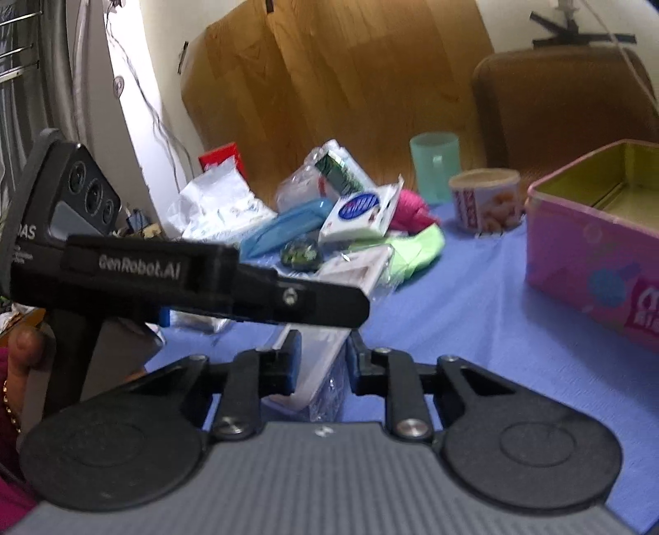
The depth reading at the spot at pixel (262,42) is 54.6 centimeters.
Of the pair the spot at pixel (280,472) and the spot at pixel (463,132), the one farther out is the spot at pixel (463,132).
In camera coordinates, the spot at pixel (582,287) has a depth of 13.9 centimeters.
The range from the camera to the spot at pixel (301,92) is 58.0 centimeters.
